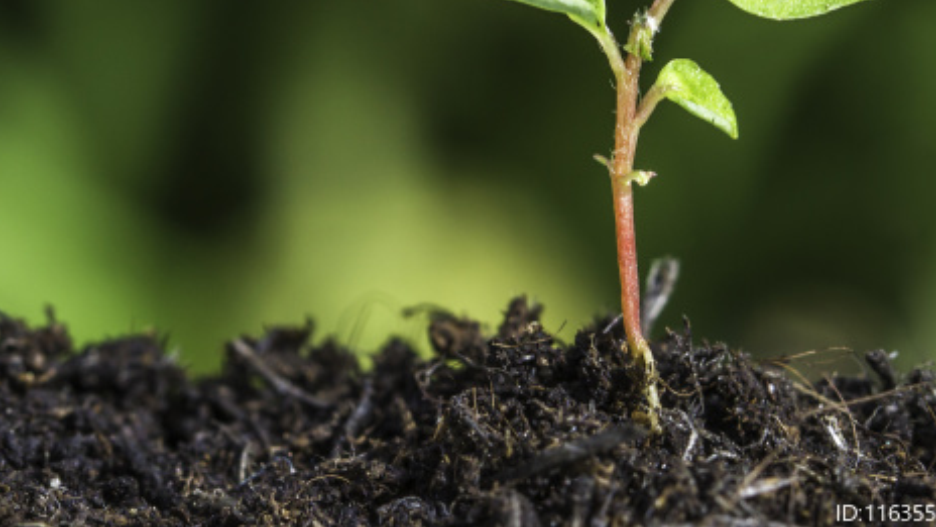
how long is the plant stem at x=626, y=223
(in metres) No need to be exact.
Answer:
0.04
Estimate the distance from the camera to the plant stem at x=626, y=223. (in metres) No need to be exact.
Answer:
0.25
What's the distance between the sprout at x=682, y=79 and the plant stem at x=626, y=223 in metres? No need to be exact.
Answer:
0.02
